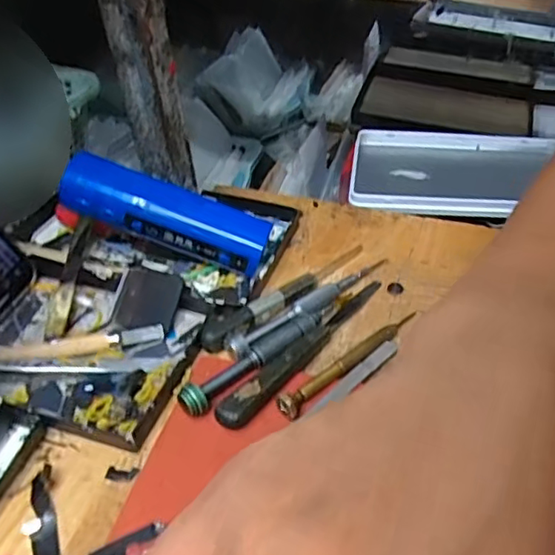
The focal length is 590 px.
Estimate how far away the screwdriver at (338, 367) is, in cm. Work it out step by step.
Opposite edges: (286, 416), (414, 312)
Actual span across the view ≈ 9.6 cm
Span in pixels = √((414 - 286)² + (416 - 312)²) = 165 px
Depth = focal length · actual span / span in pixels = 590 · 9.6 / 165 = 34.3 cm
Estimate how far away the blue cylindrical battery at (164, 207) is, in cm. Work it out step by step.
Opposite edges: (63, 175), (265, 253)
Actual span across the view ≈ 13.8 cm
Span in pixels = √((265 - 63)² + (253 - 175)²) = 217 px
Depth = focal length · actual span / span in pixels = 590 · 13.8 / 217 = 37.5 cm
